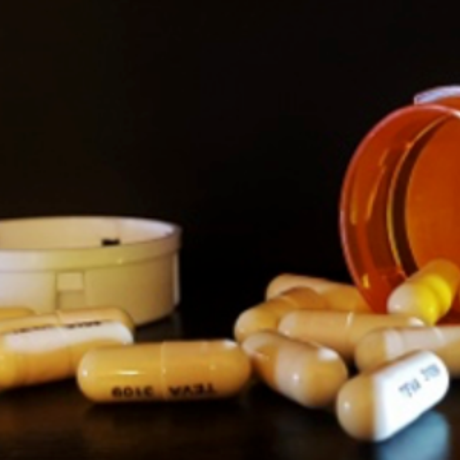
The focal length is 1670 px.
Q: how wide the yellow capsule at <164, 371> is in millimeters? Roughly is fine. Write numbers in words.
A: seven millimetres
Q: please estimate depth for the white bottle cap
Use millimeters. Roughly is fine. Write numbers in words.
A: two hundred forty-four millimetres
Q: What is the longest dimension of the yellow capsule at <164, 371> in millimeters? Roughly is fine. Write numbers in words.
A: twenty-two millimetres
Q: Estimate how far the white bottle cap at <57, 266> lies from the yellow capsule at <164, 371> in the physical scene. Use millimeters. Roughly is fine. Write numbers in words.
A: forty-three millimetres
